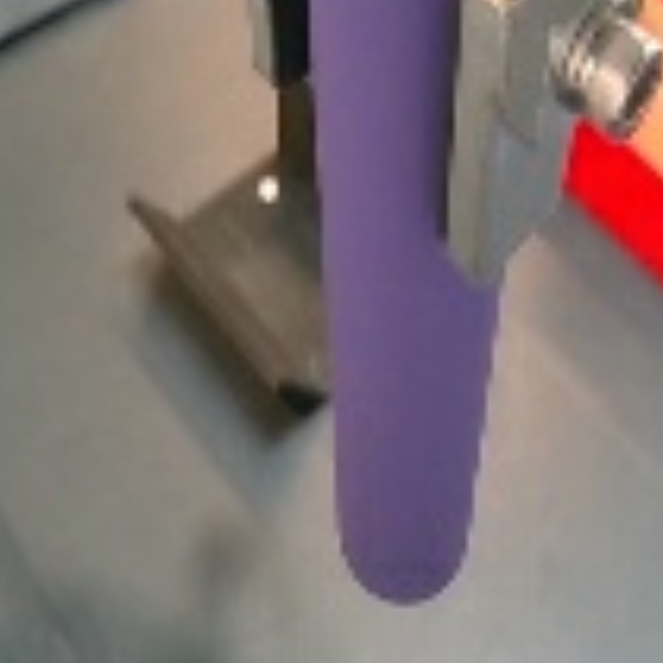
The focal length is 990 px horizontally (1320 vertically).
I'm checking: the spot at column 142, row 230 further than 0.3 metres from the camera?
yes
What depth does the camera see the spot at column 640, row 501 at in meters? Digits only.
0.462
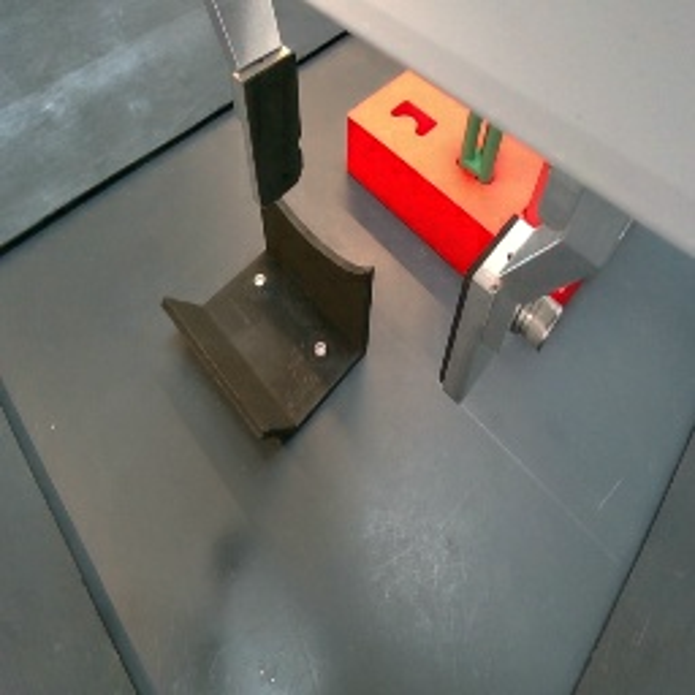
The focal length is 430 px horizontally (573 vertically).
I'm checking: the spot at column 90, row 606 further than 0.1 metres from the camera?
yes
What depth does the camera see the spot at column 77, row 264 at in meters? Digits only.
0.386
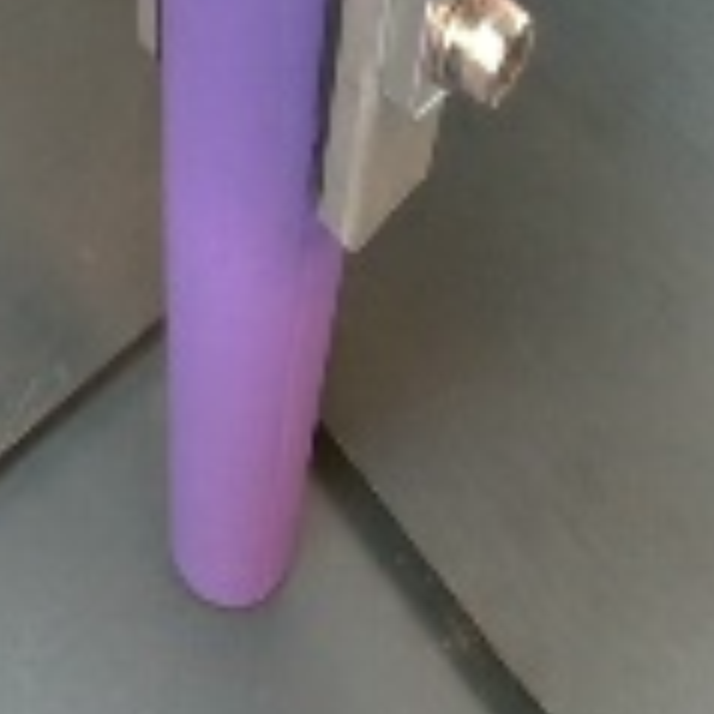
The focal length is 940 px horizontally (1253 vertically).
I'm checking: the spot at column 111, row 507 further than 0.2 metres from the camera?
yes
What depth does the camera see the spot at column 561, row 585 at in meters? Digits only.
0.221
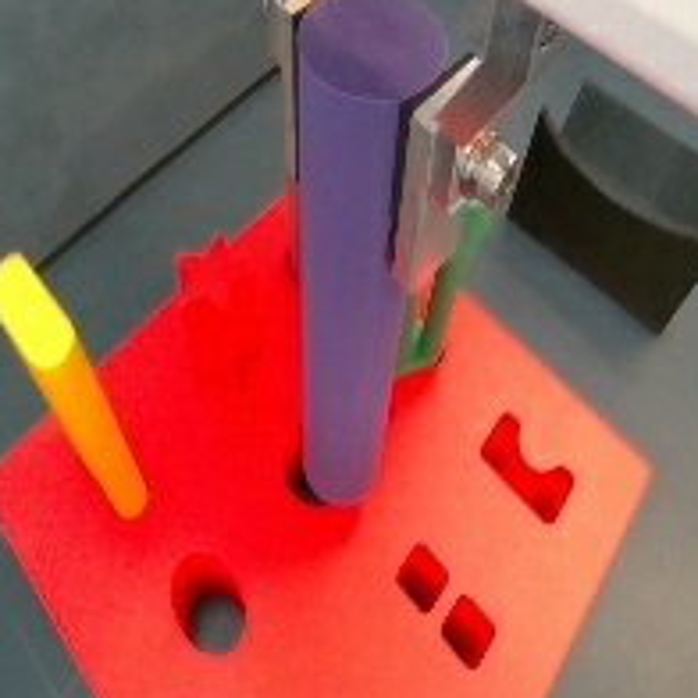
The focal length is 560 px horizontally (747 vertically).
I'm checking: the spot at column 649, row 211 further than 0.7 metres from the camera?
no
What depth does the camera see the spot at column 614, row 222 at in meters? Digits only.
0.356
